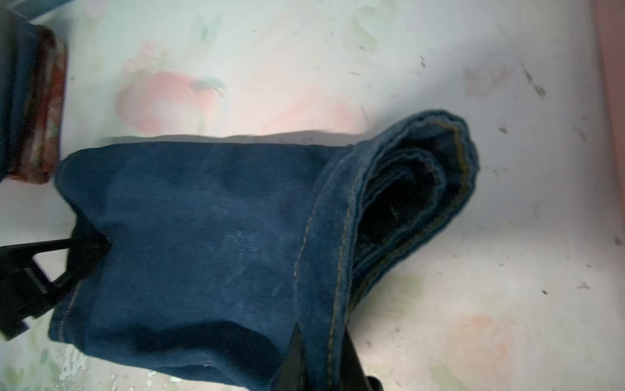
Of the surface at column 231, row 142 and the surface at column 417, row 93, the one in front from the camera's view is the surface at column 417, row 93.
Checking the surface at column 123, row 314 against the surface at column 536, row 140, the farther from the camera turns out to be the surface at column 123, row 314.
Looking through the camera, the surface at column 570, row 341 is about 140 millimetres away.
The camera's distance to the surface at column 300, row 18 comes out to 217 millimetres.
Measured from the camera, the surface at column 134, row 230 is 239 millimetres away.
As the crow flies, the surface at column 231, row 142 to the surface at column 570, row 341 is 298 millimetres.
The estimated distance from the surface at column 536, row 140 to the surface at column 123, row 314 is 401 millimetres.
